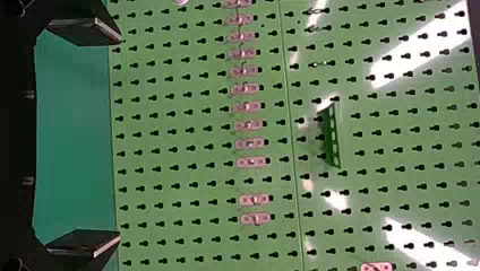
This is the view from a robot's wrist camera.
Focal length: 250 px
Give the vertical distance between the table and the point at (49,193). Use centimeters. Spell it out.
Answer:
Twenty-one centimetres
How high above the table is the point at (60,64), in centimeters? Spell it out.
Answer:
Seventeen centimetres
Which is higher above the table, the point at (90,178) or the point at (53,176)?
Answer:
The point at (53,176)
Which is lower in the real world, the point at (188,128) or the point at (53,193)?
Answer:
The point at (188,128)
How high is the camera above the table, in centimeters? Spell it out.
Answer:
Sixty-six centimetres
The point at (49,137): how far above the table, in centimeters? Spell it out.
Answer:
Twenty centimetres
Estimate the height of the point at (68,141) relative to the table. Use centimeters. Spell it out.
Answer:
Fifteen centimetres
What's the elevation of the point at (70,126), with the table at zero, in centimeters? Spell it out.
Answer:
Fifteen centimetres
